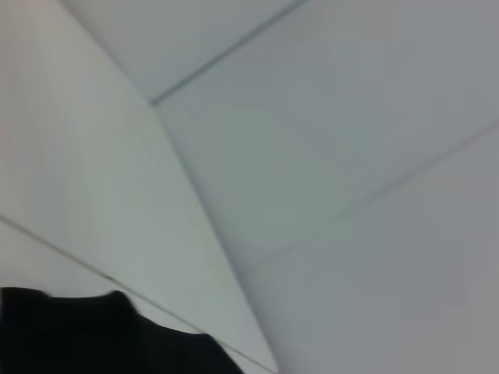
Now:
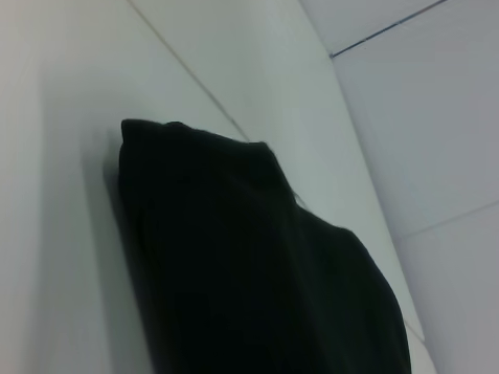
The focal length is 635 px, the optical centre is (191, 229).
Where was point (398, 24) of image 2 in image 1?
[211, 69]
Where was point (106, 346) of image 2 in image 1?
out of view
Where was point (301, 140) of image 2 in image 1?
[117, 213]
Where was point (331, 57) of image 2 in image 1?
[153, 104]
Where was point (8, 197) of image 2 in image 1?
out of view
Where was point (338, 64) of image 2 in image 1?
[162, 111]
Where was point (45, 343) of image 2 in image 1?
out of view
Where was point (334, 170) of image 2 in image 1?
[161, 229]
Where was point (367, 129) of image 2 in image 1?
[198, 171]
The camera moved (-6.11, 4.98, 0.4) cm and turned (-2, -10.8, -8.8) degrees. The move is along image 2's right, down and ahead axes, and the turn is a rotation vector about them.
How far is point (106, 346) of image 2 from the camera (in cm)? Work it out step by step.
Same point in image 1: out of view, so can't triangulate
Depth ~ 20.7 cm
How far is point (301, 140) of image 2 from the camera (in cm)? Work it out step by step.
Same point in image 1: (117, 213)
Lens distortion: small
With the camera's turn undone = (117, 213) rotated by (2, 10.8, 8.8) degrees = (242, 189)
Shift in x = 242 - 301 = -59 px
Pixels from centre = 242 - 191 = 51 px
Depth = (focal length * move right - pixels from centre * move ahead) / shift = (635 * (-6.11) - 51 * 0.4) / (-59) = (-3879.85 - 20.4) / (-59) = -3900.25 / (-59) = 66.1 cm
